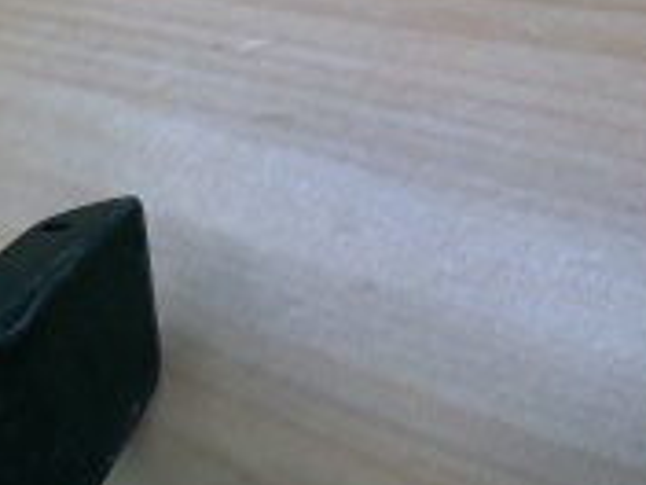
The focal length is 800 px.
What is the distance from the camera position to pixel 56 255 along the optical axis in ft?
0.25

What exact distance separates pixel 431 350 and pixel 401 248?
1.5cm

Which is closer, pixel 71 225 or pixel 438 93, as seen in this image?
pixel 71 225

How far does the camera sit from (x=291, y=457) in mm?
97

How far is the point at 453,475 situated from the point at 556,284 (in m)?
0.03

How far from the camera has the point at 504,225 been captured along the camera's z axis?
107mm

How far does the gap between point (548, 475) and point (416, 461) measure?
1.6 centimetres

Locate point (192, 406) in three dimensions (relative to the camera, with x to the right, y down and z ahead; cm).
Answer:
(-1.6, 2.0, 10.1)

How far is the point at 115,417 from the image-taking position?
0.279 ft

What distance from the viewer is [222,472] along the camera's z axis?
0.10 meters

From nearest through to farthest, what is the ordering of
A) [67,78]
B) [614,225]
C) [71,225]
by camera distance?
[71,225] → [614,225] → [67,78]

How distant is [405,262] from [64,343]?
1.83 inches

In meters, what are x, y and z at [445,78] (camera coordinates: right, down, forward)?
(0.019, -0.024, 0.118)

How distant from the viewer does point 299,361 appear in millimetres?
102

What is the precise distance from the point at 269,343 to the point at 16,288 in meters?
0.04

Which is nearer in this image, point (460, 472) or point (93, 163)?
point (460, 472)

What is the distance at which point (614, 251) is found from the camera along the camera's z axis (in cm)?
10.3

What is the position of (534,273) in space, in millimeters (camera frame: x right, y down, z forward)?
(28, 4, 103)

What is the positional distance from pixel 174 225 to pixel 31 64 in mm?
38

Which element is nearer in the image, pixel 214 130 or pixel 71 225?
pixel 71 225

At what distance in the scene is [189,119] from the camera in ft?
0.39

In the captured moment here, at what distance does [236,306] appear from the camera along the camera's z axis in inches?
4.18

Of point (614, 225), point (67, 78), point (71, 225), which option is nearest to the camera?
point (71, 225)
